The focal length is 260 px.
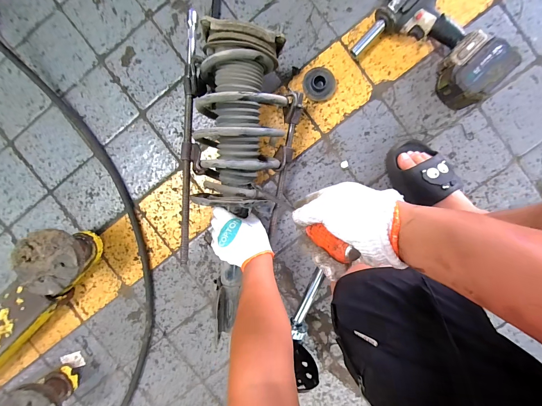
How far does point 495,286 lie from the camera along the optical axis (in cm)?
18.4

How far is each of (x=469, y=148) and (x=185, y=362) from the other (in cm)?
87.0

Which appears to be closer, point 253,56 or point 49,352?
point 253,56

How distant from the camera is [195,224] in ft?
2.102

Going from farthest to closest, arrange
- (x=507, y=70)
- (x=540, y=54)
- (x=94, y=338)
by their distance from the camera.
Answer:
(x=94, y=338) > (x=540, y=54) > (x=507, y=70)

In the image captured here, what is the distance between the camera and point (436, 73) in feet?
1.903

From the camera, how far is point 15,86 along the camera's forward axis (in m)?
0.628

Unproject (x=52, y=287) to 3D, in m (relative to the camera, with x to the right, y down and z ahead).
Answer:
(-0.442, 0.171, 0.528)

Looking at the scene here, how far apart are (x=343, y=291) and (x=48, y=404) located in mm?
717

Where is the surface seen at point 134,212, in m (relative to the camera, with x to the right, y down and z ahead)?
(-0.335, 0.023, 0.640)

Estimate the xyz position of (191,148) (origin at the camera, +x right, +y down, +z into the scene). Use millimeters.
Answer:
(-150, -103, 493)

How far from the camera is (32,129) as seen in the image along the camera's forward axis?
0.624 meters

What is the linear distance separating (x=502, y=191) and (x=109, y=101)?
93.9 cm

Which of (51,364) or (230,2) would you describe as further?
(51,364)

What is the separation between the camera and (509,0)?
0.569 metres

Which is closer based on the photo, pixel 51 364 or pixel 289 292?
pixel 289 292

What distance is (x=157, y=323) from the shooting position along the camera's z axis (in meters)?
0.676

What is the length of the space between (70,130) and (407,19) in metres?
0.788

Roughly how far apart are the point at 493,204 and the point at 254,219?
548 mm

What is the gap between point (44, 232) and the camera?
524mm

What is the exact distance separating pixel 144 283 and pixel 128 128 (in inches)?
15.13

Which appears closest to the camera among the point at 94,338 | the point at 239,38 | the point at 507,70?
the point at 239,38

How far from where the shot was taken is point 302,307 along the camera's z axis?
1.802ft
